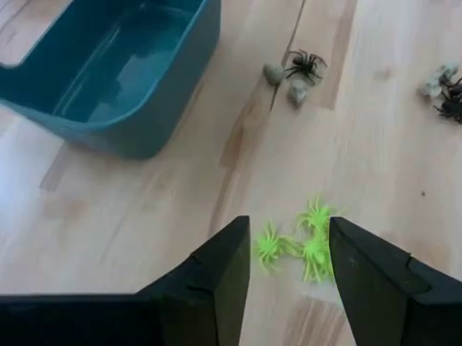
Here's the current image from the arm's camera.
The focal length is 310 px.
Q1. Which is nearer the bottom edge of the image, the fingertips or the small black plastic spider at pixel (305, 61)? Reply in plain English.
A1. The fingertips are closer to the bottom edge than the small black plastic spider at pixel (305, 61).

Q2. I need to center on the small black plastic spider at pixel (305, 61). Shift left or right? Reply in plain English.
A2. The lateral correction needed for the small black plastic spider at pixel (305, 61) is to the right.

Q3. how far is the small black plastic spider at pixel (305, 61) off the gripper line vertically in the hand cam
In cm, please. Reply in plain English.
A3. In the eye-in-hand camera, the up/down gap between the gripper's aim and the small black plastic spider at pixel (305, 61) is 5.7 cm up.

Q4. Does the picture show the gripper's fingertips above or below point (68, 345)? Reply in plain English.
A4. The gripper's fingertips appear above point (68, 345) in the picture.

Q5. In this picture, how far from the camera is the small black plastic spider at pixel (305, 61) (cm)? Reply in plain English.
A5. The distance from the camera to the small black plastic spider at pixel (305, 61) comes out to 23.9 cm.

